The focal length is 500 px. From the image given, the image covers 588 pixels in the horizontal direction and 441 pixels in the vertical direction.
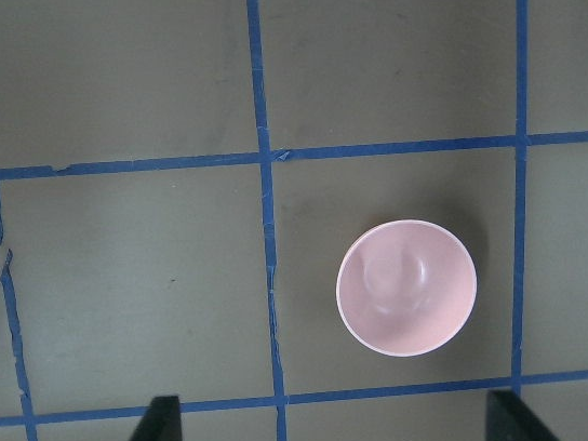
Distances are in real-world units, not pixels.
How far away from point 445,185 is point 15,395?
0.449 m

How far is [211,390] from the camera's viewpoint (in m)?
0.482

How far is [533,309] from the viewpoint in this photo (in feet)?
1.590

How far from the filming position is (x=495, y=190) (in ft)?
1.520

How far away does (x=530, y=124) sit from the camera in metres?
0.454

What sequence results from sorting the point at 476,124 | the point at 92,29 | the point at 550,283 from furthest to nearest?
the point at 550,283 > the point at 476,124 > the point at 92,29

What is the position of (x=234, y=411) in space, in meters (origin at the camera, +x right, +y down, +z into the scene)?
(-0.058, 0.186, 0.487)

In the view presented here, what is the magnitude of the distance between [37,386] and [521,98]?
20.49 inches

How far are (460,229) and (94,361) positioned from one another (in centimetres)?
36.6

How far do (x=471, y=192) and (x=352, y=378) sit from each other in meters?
0.210

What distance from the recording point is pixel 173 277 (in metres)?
0.461

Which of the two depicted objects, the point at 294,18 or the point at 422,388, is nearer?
the point at 294,18

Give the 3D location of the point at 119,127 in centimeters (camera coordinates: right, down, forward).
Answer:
(-15.2, -8.1, 43.7)

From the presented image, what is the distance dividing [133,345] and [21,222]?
5.92 inches

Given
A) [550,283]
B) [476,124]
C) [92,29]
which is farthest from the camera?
[550,283]

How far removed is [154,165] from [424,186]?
9.60 inches

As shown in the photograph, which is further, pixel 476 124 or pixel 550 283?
pixel 550 283

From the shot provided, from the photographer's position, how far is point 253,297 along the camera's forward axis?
1.538ft

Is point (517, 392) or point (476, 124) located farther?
point (517, 392)

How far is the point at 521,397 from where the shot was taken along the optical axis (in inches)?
19.64

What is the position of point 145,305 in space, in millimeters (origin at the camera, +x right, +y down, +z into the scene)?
(-138, 79, 465)

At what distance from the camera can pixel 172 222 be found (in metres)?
0.453

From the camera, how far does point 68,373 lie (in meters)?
0.472
